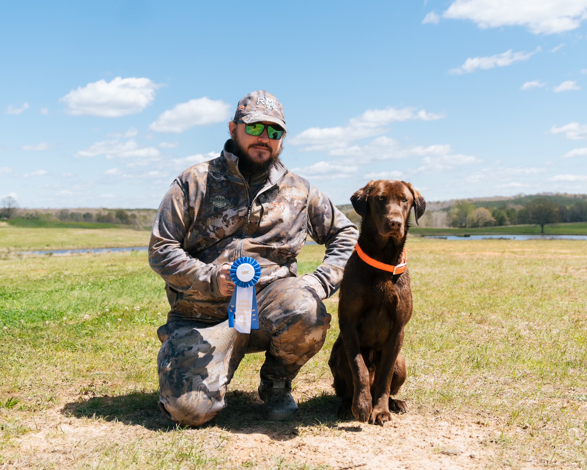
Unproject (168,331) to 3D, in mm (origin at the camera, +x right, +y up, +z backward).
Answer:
(-963, -742, -3922)

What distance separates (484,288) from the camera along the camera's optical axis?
35.3 ft

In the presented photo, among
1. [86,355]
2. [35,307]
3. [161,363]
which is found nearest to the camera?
[161,363]

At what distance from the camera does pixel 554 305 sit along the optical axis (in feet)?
28.0

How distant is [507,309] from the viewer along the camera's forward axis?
27.0ft

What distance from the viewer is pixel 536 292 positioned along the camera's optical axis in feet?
32.7

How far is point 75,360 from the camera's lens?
17.3ft

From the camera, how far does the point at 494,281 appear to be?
1169 centimetres

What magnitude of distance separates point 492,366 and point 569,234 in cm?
7431

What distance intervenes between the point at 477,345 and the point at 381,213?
9.89 ft

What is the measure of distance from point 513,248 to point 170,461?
28.0 metres

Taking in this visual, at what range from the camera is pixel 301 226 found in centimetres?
422

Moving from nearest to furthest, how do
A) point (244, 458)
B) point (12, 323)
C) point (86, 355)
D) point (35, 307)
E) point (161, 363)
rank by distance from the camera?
point (244, 458)
point (161, 363)
point (86, 355)
point (12, 323)
point (35, 307)

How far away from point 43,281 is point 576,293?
1178 cm

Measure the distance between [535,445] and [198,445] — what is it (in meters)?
2.09

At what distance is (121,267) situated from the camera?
52.6 ft

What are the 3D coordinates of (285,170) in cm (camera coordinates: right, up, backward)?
(-7, 54, -430)

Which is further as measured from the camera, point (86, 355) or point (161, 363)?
point (86, 355)

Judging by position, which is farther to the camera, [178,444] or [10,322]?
[10,322]

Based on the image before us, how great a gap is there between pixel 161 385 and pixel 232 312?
0.76m

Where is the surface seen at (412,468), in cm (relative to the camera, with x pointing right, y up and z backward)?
(67, -131, -287)

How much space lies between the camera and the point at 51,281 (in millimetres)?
12203

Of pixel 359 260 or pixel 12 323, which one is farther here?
pixel 12 323
